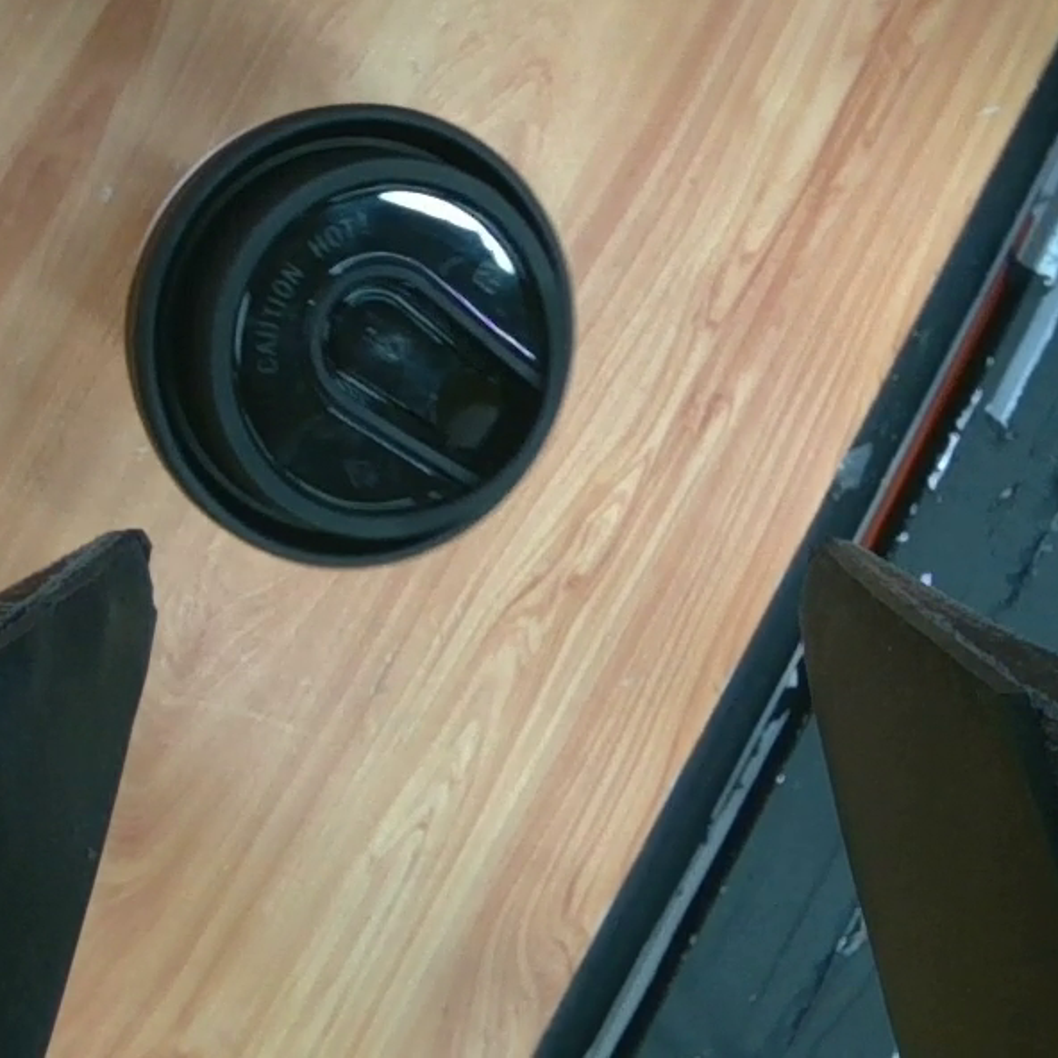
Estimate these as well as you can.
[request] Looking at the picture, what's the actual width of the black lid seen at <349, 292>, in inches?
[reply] Approx. 3.2 in
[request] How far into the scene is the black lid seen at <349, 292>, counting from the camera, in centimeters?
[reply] Approx. 20.7 cm
